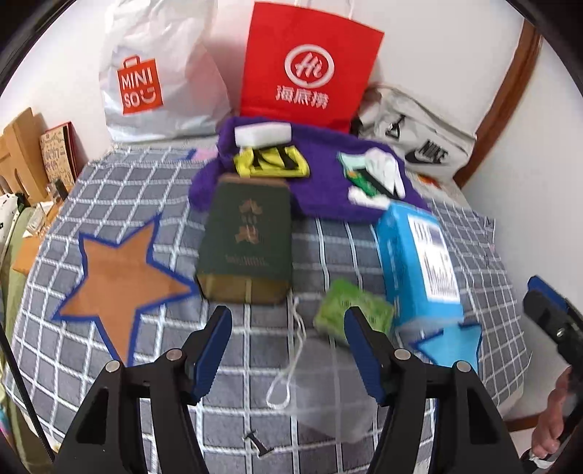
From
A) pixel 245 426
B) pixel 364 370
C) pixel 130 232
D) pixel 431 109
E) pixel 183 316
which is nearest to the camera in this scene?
pixel 364 370

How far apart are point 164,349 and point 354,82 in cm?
48.4

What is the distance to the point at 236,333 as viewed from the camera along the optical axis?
196mm

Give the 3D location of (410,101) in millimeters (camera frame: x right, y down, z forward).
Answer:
(254, -316, 334)

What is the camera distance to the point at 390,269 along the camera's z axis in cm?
25.3

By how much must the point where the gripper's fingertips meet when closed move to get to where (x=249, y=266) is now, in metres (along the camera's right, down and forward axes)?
(-0.029, -0.025, 0.039)

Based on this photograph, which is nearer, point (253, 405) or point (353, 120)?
point (253, 405)

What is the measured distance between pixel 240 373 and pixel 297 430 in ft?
0.250

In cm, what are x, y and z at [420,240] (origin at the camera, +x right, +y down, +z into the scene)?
(16.0, -1.6, 23.6)

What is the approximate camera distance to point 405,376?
0.061 metres

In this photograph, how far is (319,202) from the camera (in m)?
0.266

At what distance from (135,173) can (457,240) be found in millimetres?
594

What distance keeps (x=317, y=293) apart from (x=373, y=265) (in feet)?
0.300

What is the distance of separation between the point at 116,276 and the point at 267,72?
0.389 m

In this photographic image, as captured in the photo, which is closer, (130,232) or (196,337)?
(196,337)

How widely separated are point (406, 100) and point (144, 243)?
52.4 centimetres

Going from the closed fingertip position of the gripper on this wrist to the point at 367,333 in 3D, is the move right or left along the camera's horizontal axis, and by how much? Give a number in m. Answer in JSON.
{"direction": "right", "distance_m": 0.034}

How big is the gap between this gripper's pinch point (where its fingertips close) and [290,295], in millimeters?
100

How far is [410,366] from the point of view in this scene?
6.4 cm

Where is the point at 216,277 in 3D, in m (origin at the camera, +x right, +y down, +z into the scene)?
(-0.054, 0.018, 0.165)

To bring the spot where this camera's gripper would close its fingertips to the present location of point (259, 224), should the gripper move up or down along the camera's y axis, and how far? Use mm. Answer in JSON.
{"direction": "up", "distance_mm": 60}

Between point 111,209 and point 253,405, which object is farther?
point 111,209

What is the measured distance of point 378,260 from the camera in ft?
0.919

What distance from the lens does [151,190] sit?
0.870ft

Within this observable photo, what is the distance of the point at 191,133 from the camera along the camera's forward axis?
0.334 m

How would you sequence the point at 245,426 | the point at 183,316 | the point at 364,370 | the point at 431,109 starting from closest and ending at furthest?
1. the point at 364,370
2. the point at 245,426
3. the point at 183,316
4. the point at 431,109

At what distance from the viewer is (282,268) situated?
0.574ft
